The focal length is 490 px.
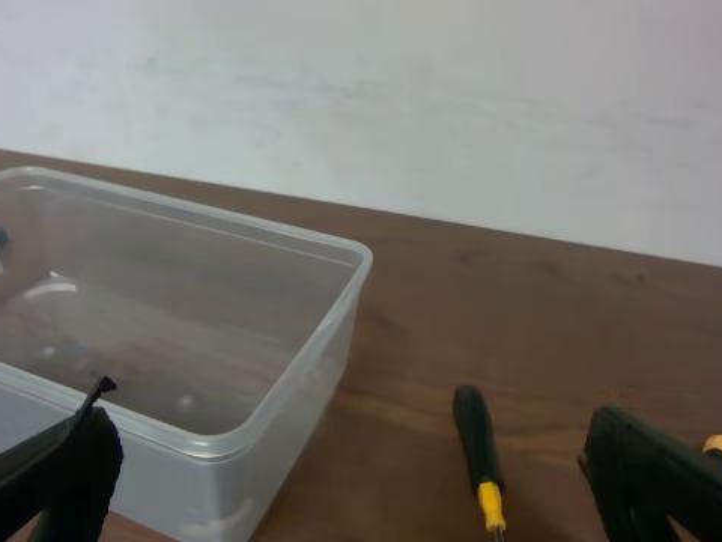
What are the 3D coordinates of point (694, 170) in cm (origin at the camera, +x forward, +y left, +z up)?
(52.8, -35.7, 10.7)

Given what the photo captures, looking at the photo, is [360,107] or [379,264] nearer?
[379,264]

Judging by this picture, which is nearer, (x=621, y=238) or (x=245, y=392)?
(x=245, y=392)

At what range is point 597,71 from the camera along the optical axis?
0.50 metres

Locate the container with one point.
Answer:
(324,322)

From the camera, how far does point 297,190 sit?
64.0 centimetres

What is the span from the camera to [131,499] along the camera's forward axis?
22.9cm

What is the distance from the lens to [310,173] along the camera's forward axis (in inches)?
24.54

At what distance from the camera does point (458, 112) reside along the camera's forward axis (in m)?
0.55

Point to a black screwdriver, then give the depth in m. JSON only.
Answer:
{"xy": [476, 443], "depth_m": 0.301}

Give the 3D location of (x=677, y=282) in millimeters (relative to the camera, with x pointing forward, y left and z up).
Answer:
(534, -343, -12)

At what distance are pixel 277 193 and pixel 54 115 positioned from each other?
0.34 metres

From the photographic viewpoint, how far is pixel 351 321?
0.972ft

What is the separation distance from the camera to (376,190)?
0.62 m

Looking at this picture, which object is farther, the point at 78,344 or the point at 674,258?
the point at 674,258

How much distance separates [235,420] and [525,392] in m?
0.21

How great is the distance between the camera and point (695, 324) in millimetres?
463

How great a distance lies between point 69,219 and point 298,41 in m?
0.31

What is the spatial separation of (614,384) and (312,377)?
26.4 centimetres
